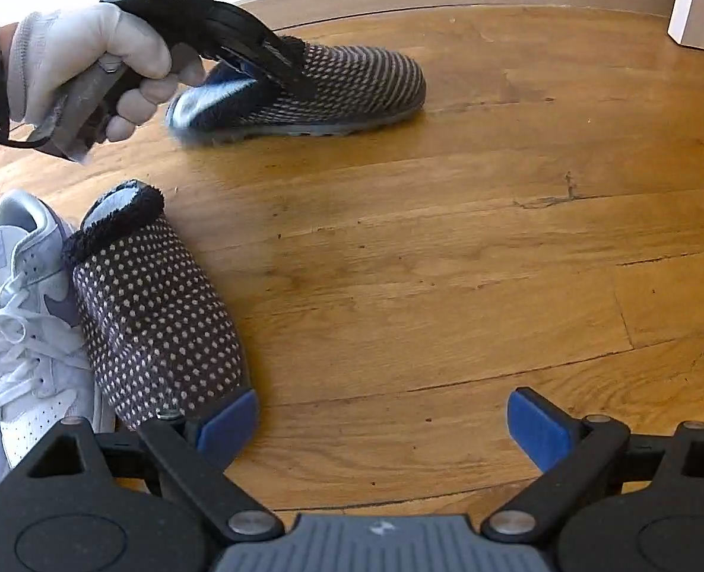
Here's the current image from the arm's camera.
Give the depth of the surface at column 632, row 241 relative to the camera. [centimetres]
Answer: About 30.2 centimetres
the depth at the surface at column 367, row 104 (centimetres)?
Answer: About 37.2 centimetres
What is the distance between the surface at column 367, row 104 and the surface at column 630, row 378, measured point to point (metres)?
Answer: About 0.310 metres
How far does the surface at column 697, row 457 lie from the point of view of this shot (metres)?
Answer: About 0.067 metres
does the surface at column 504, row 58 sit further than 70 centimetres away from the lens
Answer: No
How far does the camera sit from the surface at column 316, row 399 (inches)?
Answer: About 11.3 inches
